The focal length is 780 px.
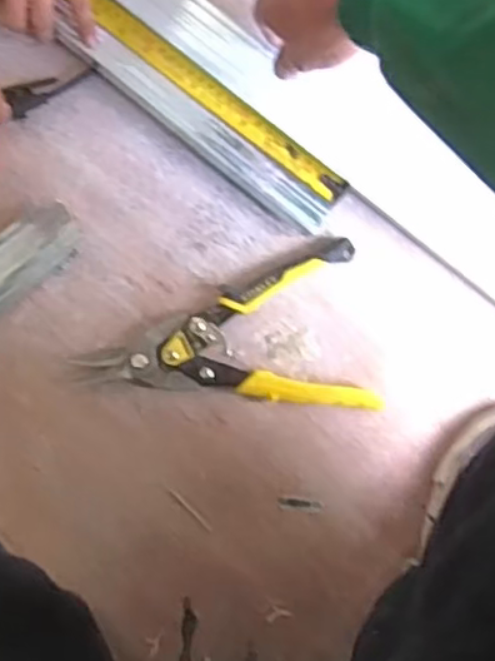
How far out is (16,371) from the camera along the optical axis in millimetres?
641

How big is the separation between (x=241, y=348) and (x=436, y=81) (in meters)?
0.324

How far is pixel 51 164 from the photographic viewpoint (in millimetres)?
633

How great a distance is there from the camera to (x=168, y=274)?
25.28 inches

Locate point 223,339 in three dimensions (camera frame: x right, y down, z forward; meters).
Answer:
(-0.021, 0.005, 0.625)

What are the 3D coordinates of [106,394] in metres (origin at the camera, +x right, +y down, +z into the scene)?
(-0.116, 0.050, 0.644)

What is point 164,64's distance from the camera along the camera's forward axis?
2.004ft

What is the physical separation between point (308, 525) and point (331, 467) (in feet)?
0.158

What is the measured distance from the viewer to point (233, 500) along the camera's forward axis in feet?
2.125

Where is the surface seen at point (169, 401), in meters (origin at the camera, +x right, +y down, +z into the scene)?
(-0.064, 0.054, 0.640)

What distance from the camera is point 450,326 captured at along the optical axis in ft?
2.122

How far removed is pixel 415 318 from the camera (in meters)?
0.650

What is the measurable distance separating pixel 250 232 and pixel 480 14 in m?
0.329

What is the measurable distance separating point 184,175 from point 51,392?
20.9 centimetres

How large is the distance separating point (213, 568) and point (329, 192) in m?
0.309

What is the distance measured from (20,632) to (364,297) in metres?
0.385

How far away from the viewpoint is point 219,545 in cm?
64.7

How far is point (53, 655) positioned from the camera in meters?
0.369
